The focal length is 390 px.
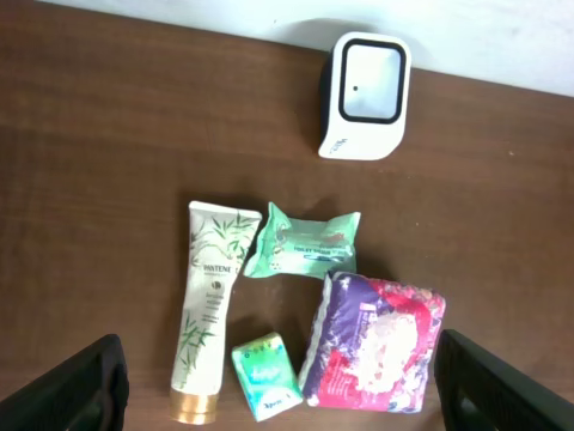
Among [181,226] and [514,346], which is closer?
[181,226]

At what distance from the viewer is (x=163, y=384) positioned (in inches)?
15.70

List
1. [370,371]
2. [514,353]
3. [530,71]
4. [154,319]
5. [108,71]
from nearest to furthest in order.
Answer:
1. [370,371]
2. [154,319]
3. [108,71]
4. [514,353]
5. [530,71]

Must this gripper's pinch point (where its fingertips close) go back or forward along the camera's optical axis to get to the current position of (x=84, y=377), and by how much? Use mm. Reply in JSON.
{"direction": "back", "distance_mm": 19}

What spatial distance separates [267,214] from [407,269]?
0.185 m

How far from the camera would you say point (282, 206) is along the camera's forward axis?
456 millimetres

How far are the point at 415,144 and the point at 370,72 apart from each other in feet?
0.436

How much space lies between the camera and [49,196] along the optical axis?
1.328 feet

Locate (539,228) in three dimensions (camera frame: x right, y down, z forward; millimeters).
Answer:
(344, 17, 527)

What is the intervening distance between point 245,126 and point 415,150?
0.221m

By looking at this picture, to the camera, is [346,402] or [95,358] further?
[346,402]

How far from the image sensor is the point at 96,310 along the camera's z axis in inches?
15.62

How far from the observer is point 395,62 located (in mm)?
422

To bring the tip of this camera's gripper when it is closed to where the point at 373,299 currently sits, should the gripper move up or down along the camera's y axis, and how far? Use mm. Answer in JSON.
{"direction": "down", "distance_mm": 49}

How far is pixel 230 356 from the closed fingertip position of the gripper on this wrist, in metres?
0.348

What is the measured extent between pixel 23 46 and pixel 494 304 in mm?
637

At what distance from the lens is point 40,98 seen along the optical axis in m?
0.418

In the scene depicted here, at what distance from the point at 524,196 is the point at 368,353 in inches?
12.97

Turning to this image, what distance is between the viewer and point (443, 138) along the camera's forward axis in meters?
0.517

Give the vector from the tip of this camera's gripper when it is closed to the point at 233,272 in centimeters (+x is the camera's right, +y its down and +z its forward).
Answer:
(-5.3, 2.4, 30.3)

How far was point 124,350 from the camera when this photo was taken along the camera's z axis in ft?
1.302

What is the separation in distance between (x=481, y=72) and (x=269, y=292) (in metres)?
0.412

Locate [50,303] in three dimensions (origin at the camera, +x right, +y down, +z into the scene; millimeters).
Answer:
(-240, 89, 389)

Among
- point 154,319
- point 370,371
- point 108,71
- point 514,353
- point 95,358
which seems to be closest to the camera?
point 95,358

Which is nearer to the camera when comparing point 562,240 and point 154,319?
point 154,319

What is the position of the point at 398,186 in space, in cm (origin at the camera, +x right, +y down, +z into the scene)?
(14.1, -3.7, 49.2)

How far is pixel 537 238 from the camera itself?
0.524 metres
